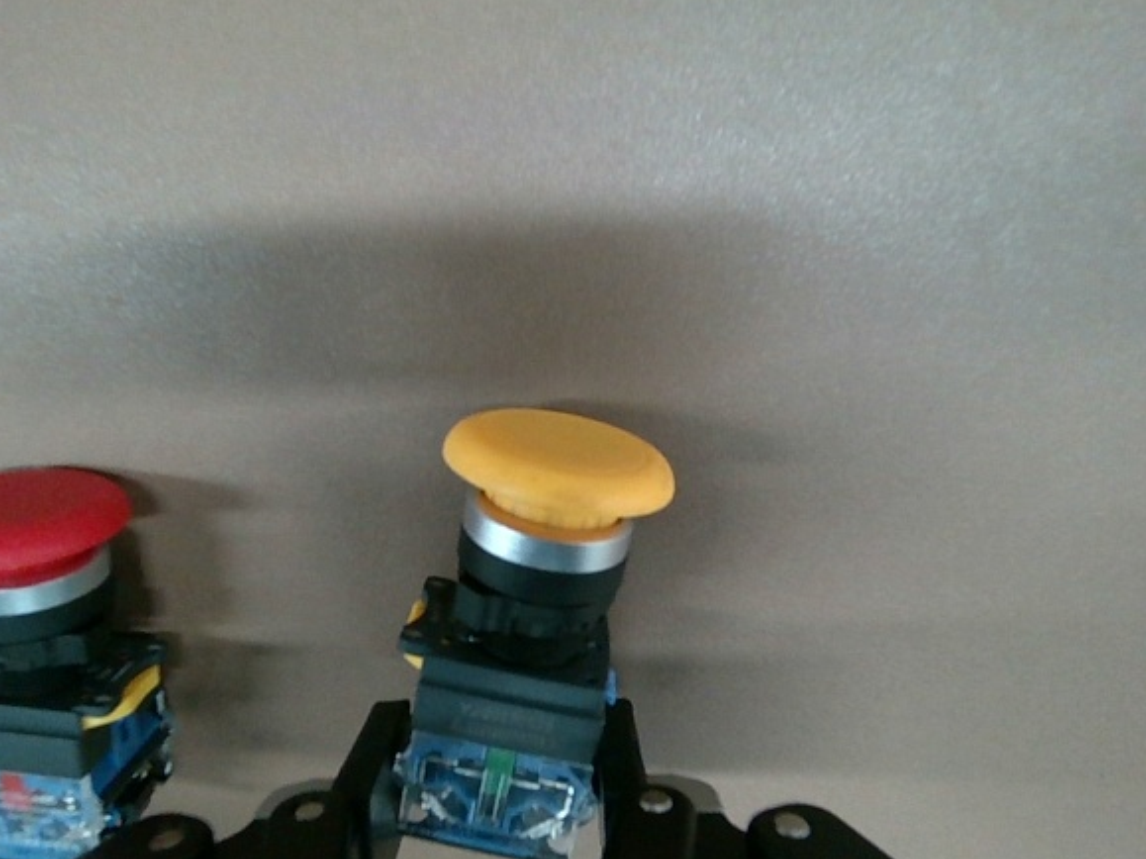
> Suppose someone pokes the red-capped button at [20, 527] so it slides left in the picture; does it go away from the centre or toward the centre of the frame?
(A) away from the centre (B) toward the centre
A
> Rotate the picture 90 degrees clockwise. Does the yellow button at [567, 470] end up above or below the red-capped button at [20, 527]?
(A) below (B) above
A
